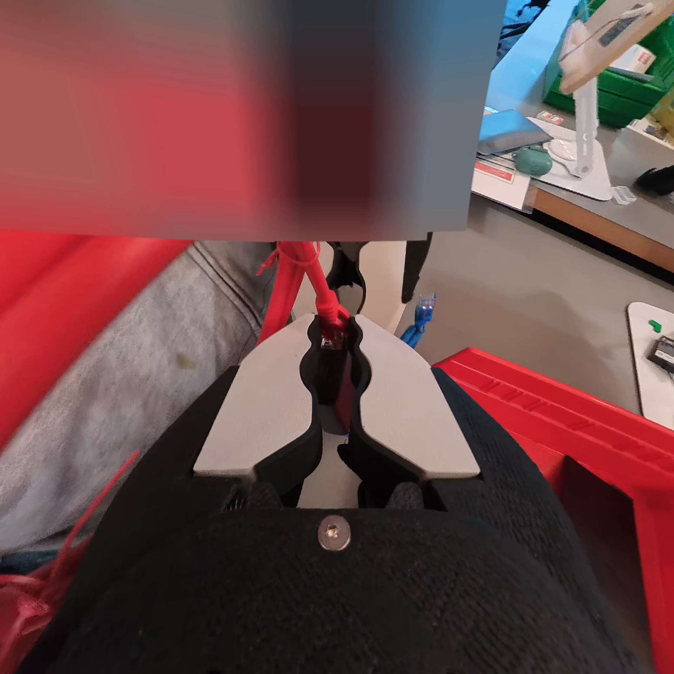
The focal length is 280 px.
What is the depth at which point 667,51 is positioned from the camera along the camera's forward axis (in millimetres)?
606

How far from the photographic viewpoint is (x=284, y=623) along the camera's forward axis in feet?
0.13

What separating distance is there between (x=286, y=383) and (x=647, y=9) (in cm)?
55.7

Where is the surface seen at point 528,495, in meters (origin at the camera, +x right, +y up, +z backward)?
(0.040, -0.033, -0.059)

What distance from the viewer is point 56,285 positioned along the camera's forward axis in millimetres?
131

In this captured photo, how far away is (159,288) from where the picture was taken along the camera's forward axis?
177 millimetres

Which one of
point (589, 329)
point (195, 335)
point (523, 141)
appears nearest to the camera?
point (195, 335)

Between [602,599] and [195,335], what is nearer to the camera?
[602,599]

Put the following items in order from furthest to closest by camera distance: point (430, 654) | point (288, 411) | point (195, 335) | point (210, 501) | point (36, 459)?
1. point (195, 335)
2. point (36, 459)
3. point (288, 411)
4. point (210, 501)
5. point (430, 654)

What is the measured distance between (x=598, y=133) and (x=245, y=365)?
2.971ft

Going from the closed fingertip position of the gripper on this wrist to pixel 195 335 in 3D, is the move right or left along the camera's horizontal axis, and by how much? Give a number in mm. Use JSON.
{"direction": "left", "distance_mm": 98}

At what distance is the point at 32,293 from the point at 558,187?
0.68 meters

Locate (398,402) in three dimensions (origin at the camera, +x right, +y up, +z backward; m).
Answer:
(0.018, -0.019, -0.081)

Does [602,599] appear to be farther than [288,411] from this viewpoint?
No

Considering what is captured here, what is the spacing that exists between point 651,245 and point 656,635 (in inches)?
20.29

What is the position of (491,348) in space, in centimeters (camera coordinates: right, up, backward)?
(20.8, -1.5, -38.1)

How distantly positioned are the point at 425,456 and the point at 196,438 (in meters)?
0.06

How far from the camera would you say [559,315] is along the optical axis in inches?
16.56

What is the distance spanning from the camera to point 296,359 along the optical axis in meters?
0.10

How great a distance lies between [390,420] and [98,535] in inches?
2.57

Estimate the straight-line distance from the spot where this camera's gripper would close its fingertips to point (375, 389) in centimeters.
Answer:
6.5

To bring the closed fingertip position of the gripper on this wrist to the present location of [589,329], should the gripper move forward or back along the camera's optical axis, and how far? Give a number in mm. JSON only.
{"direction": "forward", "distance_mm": 270}

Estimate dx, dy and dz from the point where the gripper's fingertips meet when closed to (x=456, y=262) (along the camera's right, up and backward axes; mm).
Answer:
(189, 110, -302)

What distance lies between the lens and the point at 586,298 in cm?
44.4

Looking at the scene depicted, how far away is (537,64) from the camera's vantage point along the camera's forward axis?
75.6 cm

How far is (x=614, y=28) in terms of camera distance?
0.35 m

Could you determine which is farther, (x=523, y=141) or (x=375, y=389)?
(x=523, y=141)
